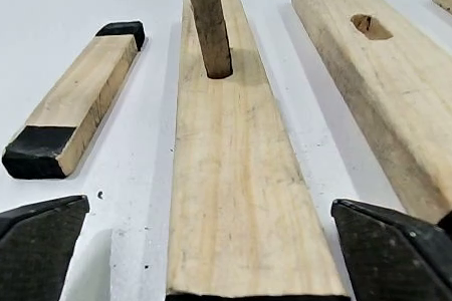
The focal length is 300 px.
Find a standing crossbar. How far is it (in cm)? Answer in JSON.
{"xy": [204, 4], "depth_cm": 10.6}
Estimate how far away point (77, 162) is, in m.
0.132
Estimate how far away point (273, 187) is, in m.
0.086
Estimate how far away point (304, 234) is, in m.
0.075
